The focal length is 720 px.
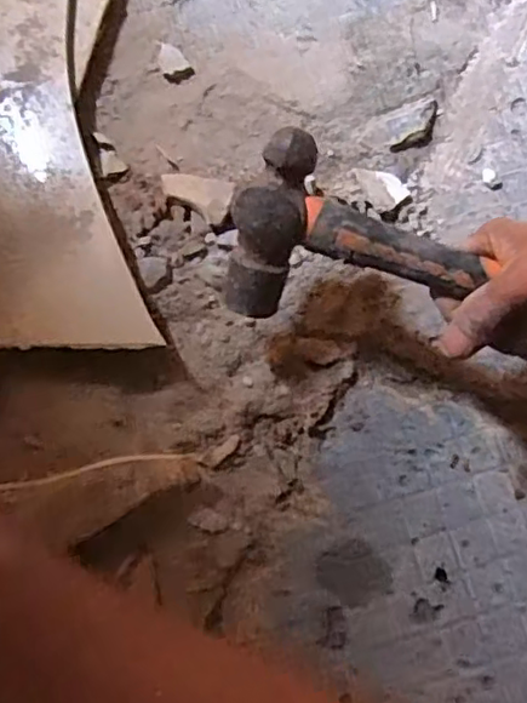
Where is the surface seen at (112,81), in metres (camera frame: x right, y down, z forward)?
(-0.123, -0.220, 0.557)

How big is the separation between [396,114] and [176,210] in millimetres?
194

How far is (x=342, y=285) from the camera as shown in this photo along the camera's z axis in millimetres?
516

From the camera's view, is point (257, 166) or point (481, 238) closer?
point (481, 238)

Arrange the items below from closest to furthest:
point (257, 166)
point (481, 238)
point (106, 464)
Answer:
point (481, 238) < point (106, 464) < point (257, 166)

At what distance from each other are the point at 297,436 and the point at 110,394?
13.1 cm

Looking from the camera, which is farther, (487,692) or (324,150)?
(324,150)

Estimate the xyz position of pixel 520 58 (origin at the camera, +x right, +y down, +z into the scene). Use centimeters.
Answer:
(21.4, -24.3, 55.2)

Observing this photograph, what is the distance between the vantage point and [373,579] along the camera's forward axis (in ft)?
1.623

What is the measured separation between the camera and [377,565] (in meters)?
0.496

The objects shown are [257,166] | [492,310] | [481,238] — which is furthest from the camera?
[257,166]

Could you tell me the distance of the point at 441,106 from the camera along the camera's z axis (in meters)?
0.554

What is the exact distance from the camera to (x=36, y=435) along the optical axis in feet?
1.639

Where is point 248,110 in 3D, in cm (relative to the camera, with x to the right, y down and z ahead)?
(-1.2, -19.4, 55.0)

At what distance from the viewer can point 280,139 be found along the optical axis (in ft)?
1.364

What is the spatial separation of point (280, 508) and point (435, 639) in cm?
12.4

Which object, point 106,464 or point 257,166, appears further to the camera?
point 257,166

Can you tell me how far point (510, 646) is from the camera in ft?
1.594

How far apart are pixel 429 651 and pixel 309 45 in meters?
0.445

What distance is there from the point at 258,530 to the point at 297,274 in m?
0.174

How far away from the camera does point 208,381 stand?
51.4 centimetres

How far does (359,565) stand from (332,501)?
42 millimetres

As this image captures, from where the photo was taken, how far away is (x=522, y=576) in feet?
1.610
